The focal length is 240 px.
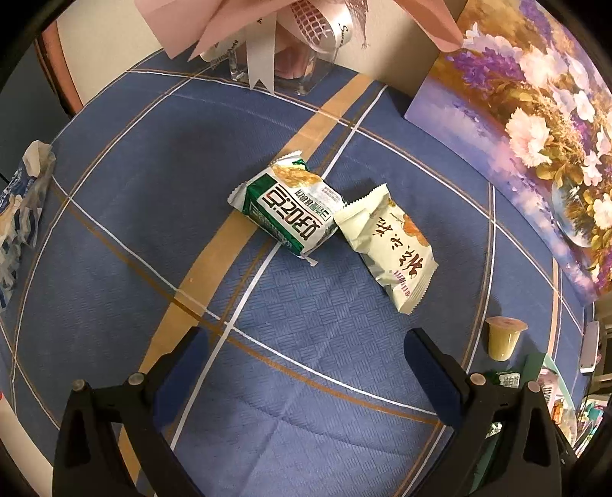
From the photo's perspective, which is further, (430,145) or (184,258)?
(430,145)

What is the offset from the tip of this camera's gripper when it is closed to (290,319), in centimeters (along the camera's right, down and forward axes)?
(-1.0, 0.3, 2.2)

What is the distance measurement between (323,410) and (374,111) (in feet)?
1.013

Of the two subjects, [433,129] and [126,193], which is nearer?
[126,193]

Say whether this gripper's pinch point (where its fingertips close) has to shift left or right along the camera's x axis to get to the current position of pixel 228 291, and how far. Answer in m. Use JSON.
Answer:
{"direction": "left", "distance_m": 0.051}

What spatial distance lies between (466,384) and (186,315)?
0.161 metres

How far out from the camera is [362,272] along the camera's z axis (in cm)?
17.0

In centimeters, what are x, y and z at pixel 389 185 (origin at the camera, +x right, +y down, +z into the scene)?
(7.8, -7.1, 19.9)

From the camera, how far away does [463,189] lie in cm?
21.8

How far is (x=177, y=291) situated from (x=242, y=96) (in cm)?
22.0

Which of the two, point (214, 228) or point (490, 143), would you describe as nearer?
point (214, 228)

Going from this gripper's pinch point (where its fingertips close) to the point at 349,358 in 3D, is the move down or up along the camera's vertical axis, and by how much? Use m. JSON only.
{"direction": "down", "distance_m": 0.031}

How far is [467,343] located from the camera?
0.165 metres

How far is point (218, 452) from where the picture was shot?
0.382 feet

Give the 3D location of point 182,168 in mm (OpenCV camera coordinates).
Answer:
(-107, -83, 175)

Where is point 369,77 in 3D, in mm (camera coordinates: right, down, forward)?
(99, -283, 265)

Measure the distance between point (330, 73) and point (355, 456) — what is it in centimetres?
43.2

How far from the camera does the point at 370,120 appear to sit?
0.226 metres

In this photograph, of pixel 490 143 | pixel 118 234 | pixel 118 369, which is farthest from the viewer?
pixel 490 143

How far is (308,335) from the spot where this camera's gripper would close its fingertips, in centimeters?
2.5

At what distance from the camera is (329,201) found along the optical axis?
6.03 inches

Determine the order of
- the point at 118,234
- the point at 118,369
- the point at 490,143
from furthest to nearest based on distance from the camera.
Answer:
the point at 490,143 → the point at 118,234 → the point at 118,369

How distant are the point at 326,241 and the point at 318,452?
158 mm

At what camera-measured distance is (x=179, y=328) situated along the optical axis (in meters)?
0.139

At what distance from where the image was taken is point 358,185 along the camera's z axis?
19.3 centimetres

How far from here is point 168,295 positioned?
0.474ft

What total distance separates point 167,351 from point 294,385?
0.090m
